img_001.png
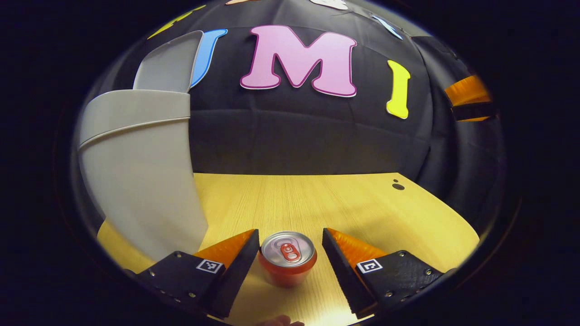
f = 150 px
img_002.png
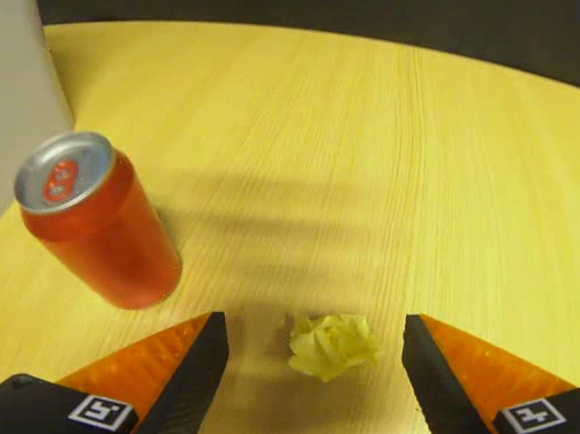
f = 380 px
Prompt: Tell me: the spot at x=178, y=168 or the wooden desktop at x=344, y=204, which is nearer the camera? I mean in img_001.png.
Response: The spot at x=178, y=168

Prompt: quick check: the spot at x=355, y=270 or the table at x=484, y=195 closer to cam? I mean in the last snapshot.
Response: The spot at x=355, y=270

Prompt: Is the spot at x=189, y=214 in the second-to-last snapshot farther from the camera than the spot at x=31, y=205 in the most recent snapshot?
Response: Yes

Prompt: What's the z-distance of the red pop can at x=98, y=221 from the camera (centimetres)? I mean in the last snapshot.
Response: About 15.7 centimetres

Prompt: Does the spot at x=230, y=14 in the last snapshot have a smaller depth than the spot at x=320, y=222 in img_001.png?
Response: No

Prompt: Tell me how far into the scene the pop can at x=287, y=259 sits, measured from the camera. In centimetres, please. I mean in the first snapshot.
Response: About 12.2 centimetres

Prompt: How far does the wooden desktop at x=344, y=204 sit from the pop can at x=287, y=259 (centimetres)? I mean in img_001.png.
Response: About 31.3 centimetres

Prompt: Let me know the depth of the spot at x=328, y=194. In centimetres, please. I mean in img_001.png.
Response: About 43.9 centimetres

